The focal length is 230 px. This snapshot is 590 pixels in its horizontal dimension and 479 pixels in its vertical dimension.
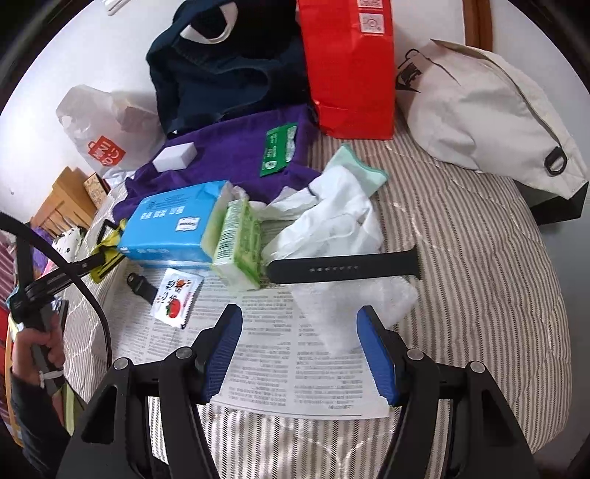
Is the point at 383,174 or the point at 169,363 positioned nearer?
the point at 169,363

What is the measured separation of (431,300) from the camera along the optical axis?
17.0 centimetres

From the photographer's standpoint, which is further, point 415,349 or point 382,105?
point 382,105

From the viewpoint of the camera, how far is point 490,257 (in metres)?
0.174

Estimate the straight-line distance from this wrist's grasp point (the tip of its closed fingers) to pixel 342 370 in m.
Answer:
0.069

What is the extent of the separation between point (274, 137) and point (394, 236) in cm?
25.3

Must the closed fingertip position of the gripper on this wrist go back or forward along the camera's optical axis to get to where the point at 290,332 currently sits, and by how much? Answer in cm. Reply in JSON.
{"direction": "forward", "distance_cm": 5.3}

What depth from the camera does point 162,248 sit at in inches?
7.94

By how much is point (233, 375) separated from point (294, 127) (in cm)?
35.5

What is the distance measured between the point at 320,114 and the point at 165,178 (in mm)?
296

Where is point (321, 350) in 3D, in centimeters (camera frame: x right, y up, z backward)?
(1.7, -7.9, -16.8)

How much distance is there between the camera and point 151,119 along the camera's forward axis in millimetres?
413

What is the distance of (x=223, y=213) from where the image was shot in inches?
8.56

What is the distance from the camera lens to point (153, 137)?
0.433 metres

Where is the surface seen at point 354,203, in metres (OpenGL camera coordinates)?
(0.049, 0.043, -0.197)

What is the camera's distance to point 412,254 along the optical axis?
18.7 cm

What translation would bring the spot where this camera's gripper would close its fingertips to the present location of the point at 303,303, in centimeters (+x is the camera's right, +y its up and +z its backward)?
(0.2, -0.9, -6.4)

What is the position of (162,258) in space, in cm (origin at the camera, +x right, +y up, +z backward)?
(-15.5, -0.8, -22.2)

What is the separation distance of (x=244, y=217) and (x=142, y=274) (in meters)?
0.194

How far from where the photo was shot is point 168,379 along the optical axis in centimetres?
5.8

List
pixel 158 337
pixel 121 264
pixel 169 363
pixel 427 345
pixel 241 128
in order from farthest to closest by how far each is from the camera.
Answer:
pixel 241 128 > pixel 121 264 > pixel 158 337 > pixel 427 345 > pixel 169 363

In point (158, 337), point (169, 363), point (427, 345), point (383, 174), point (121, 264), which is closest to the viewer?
point (169, 363)

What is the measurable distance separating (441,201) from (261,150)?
0.887ft

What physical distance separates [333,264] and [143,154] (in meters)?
0.552

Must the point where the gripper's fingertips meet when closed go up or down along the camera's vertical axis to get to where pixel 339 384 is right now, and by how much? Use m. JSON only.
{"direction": "down", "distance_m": 0.065}

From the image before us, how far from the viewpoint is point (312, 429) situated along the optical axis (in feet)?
0.453

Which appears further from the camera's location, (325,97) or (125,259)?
(125,259)
